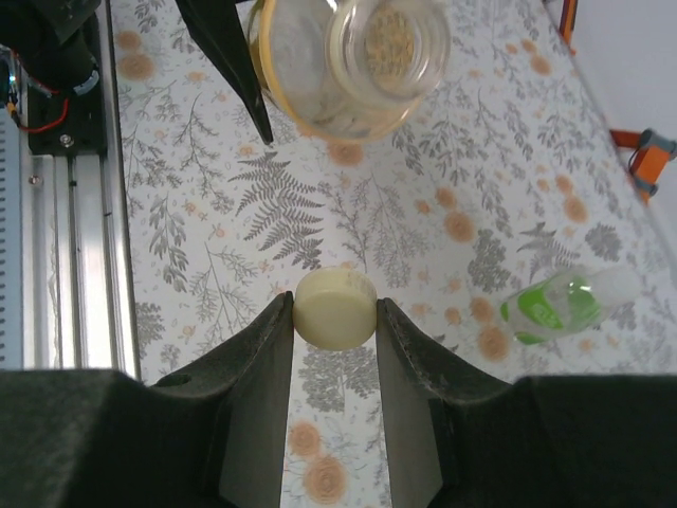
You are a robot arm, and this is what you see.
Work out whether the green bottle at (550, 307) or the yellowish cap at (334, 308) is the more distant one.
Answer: the green bottle
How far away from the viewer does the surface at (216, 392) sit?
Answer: 0.065 m
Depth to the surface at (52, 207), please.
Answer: 0.410 m
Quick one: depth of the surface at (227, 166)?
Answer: 0.474 m
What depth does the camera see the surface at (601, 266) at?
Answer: 0.563 m
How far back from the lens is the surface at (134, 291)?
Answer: 0.403 m
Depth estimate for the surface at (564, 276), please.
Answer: 0.402 m
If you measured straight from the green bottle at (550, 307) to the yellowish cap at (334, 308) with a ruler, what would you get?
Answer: 0.336 m
